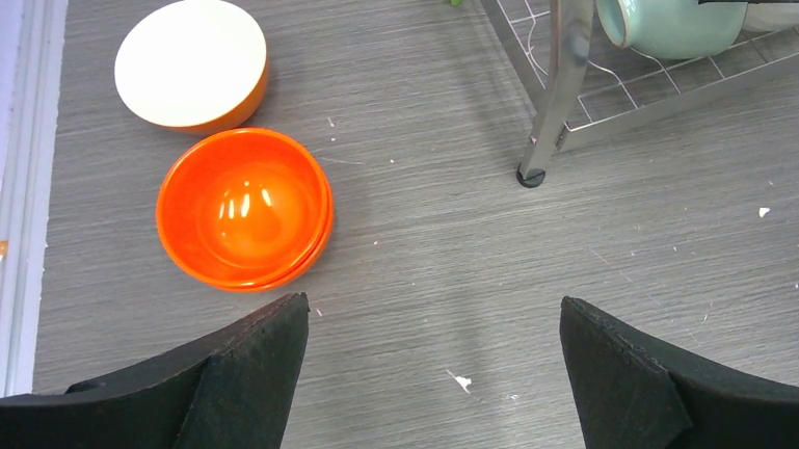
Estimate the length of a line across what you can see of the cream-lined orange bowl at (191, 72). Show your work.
Physical size ~ 11.9 cm
Edges: (115, 67), (268, 67)
Size in pixels = 268 - 115 = 153 px
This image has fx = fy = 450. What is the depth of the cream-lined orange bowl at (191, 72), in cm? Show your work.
Distance from the camera = focal length * physical size / size in pixels = 450 * 11.9 / 153 = 35.0 cm
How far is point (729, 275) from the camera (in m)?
0.347
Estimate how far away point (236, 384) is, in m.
0.096
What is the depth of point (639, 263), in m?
0.351
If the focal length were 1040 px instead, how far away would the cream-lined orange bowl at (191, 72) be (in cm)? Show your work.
Distance from the camera = focal length * physical size / size in pixels = 1040 * 11.9 / 153 = 80.9 cm
